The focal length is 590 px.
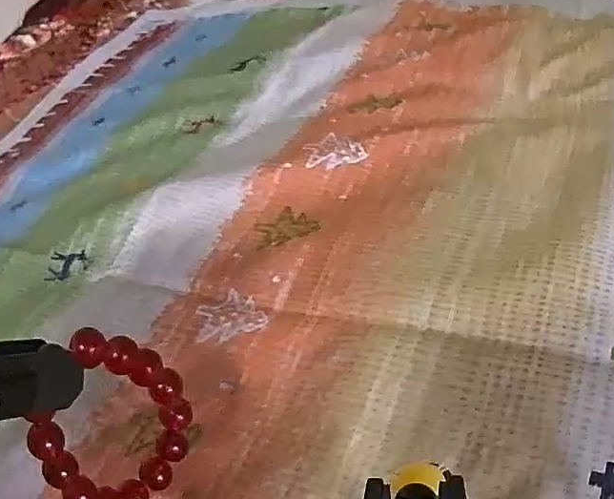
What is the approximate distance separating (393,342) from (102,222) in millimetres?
234

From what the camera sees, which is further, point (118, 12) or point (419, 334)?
point (118, 12)

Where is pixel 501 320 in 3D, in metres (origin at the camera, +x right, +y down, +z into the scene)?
(0.083, 0.029, 0.241)

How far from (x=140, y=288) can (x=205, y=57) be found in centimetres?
32.0

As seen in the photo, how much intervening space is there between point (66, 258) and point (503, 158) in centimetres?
28.3

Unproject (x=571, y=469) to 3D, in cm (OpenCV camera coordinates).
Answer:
(9.4, 7.7, 18.3)

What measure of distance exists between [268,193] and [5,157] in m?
0.356

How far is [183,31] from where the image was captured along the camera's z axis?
2.156 feet

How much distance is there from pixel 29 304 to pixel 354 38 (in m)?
0.339

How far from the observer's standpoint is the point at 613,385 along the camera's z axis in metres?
0.201

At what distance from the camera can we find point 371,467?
20.9 cm

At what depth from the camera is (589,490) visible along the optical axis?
0.176 metres

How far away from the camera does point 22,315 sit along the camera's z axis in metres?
0.341

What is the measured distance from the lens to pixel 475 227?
0.290m

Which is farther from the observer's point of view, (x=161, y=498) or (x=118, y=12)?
(x=118, y=12)

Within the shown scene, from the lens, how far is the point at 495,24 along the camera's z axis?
47.0 cm

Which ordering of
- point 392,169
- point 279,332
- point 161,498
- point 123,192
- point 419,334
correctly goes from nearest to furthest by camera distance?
point 161,498 < point 419,334 < point 279,332 < point 392,169 < point 123,192

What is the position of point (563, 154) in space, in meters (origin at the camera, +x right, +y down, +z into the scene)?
(0.147, -0.061, 0.319)

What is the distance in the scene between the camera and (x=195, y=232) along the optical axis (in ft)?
1.153

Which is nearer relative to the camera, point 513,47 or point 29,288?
point 29,288

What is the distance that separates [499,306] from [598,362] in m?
0.051

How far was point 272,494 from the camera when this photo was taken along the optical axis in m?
0.213

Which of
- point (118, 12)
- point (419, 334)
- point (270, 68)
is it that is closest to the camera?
point (419, 334)
